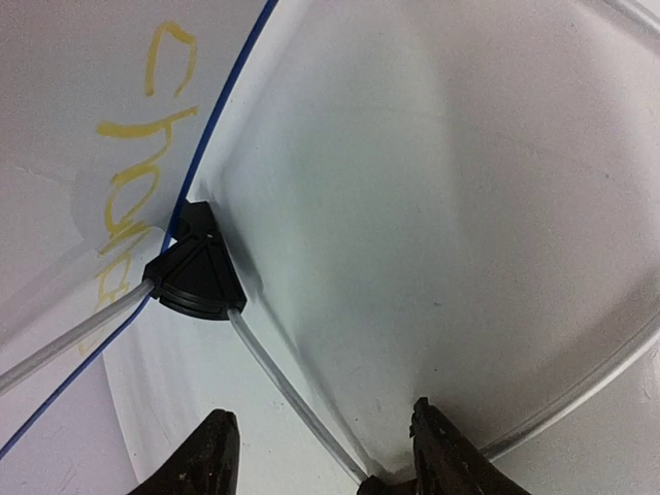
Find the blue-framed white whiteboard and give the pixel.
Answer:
(46,72)

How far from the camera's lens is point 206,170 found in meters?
0.184

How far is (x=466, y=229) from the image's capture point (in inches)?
3.44

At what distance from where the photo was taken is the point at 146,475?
361mm

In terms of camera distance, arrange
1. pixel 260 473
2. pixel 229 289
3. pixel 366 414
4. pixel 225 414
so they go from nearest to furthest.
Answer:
pixel 225 414 → pixel 366 414 → pixel 229 289 → pixel 260 473

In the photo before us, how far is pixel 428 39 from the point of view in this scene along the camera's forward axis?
0.091 m

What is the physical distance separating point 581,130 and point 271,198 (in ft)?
0.372

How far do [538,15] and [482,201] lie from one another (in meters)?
0.054

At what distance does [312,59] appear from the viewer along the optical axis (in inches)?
4.92

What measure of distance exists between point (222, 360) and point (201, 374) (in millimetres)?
33

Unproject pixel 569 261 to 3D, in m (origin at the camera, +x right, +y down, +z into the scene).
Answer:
(0.057, 0.003, 0.069)

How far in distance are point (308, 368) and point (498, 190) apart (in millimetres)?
93

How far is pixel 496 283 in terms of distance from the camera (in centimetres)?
8.2

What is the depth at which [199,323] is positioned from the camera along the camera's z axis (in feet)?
0.640

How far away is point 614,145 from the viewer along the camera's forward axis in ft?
0.194

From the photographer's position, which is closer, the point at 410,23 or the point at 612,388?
the point at 612,388

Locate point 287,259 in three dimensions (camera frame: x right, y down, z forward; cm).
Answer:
(-1.4, 0.5, 13.7)

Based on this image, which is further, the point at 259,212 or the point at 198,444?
the point at 259,212
